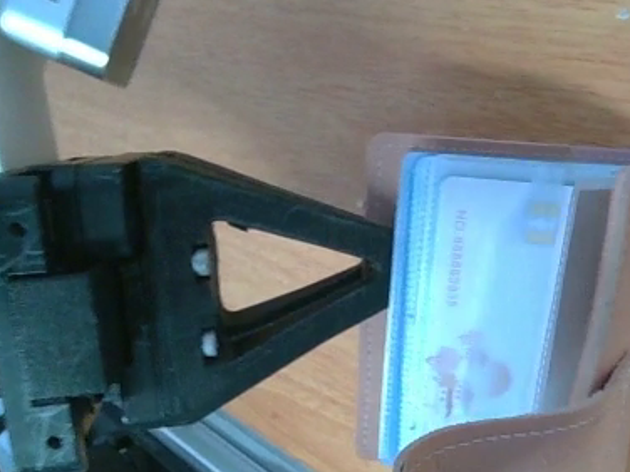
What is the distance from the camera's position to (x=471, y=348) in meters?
0.172

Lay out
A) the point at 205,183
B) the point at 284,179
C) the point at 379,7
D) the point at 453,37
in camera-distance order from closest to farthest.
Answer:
the point at 205,183 → the point at 453,37 → the point at 379,7 → the point at 284,179

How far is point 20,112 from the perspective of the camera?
0.172m

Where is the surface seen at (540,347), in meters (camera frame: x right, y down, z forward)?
(0.057, 0.028, 0.160)

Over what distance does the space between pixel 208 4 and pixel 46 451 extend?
226mm

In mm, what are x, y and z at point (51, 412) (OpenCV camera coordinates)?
(-55, 37, 143)

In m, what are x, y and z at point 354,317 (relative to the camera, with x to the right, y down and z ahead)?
(0.011, 0.023, 0.184)

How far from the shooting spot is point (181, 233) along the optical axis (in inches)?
6.30

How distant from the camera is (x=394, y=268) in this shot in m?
0.177

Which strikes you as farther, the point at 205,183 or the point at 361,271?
the point at 361,271

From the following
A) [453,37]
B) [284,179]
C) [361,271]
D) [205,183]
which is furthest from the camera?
[284,179]

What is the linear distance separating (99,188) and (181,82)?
19.7 centimetres

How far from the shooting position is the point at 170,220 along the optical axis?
0.520ft

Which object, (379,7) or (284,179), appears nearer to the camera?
(379,7)

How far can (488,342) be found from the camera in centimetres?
16.9

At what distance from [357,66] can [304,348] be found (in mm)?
120

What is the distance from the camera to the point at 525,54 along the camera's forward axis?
7.91 inches

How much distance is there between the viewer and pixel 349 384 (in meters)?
0.271

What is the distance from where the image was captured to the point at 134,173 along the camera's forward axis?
0.509 ft

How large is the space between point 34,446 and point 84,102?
29.8cm

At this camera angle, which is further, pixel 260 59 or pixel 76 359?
pixel 260 59
